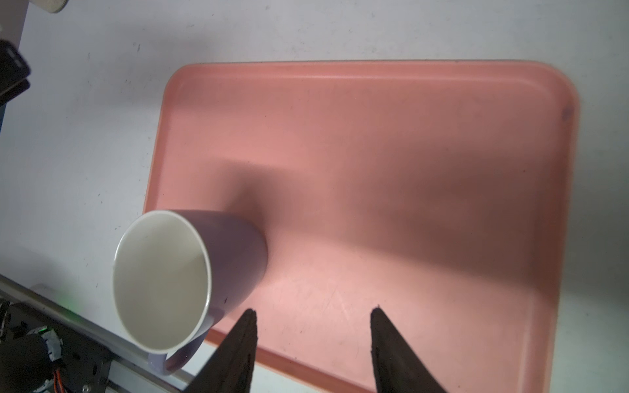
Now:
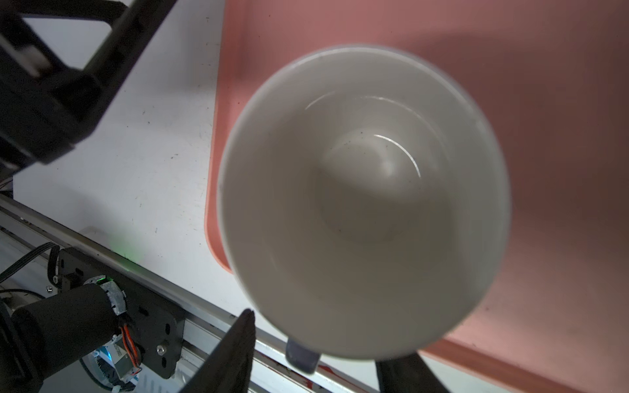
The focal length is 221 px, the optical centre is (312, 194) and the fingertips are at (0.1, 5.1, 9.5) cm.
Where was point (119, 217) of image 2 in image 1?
[67, 275]
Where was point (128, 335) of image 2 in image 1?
[59, 379]
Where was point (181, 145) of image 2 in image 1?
[123, 219]
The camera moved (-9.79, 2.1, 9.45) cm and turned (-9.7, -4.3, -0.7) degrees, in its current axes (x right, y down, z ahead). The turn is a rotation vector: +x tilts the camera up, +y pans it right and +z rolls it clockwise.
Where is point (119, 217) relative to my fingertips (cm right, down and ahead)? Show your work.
In image 1: (67, 275)
Lens distortion: small, but non-square pixels can throw off triangulation
Depth ≈ 24.3 cm
Right of the camera ≈ -21.3 cm
Down from the camera ≈ 2.4 cm
Offset = (right, down, depth) − fingertips = (-21.3, 2.4, 24.3) − (0.1, 5.1, 9.5) = (-21.4, -2.7, 14.8) cm
Between the fingers? no
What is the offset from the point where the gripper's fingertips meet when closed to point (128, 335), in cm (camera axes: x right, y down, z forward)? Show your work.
In image 1: (59, 379)
Lens distortion: small, but non-square pixels can throw off triangulation
Depth ≈ 22.6 cm
Right of the camera ≈ -18.9 cm
Down from the camera ≈ 13.6 cm
Offset = (right, down, depth) − fingertips = (-18.9, 13.6, 22.6) − (0.1, 5.1, 9.5) = (-19.0, 8.5, 13.1) cm
Between the fingers? no
